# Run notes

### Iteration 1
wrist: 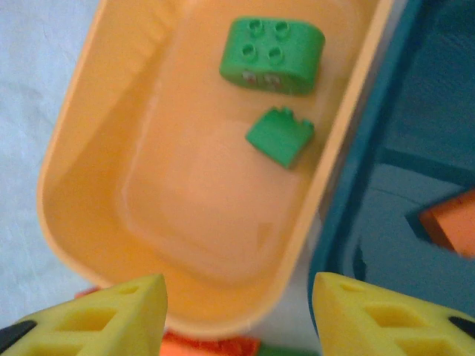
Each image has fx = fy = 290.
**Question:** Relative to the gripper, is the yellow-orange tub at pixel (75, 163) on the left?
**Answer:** yep

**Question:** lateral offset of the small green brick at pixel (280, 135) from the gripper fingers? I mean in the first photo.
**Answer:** right 26 mm

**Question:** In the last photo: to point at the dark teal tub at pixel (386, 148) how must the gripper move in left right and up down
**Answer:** right 94 mm, then up 9 mm


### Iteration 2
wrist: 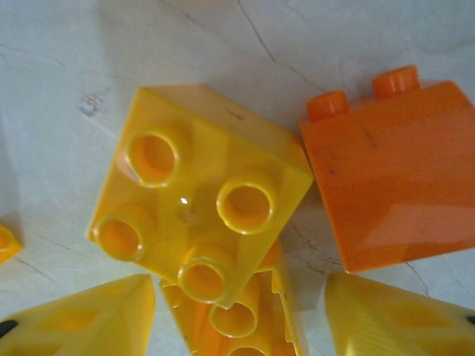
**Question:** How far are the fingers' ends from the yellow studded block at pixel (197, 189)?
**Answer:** ~56 mm

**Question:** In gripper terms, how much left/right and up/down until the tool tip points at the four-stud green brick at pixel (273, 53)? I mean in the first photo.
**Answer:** right 21 mm, then up 63 mm

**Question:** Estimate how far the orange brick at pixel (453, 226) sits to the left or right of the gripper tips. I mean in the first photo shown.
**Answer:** right 106 mm

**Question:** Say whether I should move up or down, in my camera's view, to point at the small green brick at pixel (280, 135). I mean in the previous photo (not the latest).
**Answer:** up

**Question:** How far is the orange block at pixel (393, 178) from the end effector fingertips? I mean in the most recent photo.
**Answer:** ~59 mm

